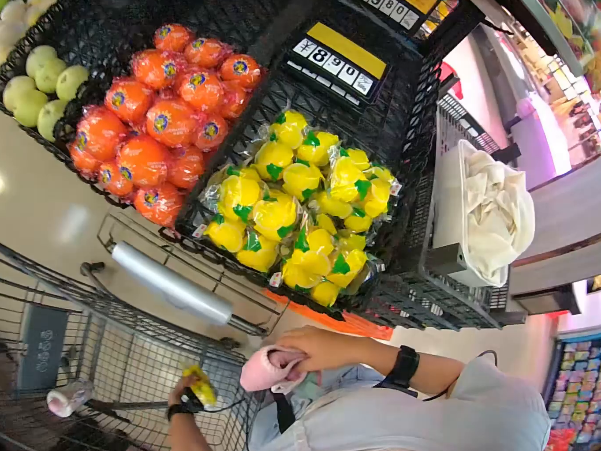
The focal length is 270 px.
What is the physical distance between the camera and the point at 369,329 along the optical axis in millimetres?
1033

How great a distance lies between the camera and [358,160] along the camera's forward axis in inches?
19.90

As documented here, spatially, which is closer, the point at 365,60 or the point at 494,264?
the point at 494,264

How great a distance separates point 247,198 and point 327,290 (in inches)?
8.47

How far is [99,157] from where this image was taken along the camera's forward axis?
1.114ft

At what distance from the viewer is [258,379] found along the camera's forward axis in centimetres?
33.7

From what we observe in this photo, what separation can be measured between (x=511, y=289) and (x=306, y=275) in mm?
604

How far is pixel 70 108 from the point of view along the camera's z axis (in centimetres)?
31.5

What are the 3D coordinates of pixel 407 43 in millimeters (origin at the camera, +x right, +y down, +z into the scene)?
(331, -516, 613)

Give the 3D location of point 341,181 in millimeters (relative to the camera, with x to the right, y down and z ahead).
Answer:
(69, -74, 452)

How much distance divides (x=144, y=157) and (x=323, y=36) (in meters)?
0.465

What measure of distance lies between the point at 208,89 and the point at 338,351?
0.443 meters

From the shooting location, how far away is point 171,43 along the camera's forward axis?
0.410 metres

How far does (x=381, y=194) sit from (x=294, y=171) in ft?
0.523

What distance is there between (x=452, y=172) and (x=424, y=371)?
48.6cm

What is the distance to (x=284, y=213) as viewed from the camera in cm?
41.6

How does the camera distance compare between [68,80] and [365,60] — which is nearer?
[68,80]

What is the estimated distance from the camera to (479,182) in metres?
0.479

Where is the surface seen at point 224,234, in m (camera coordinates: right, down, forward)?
(-0.126, 0.016, 0.439)

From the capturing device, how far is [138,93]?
34.8 centimetres
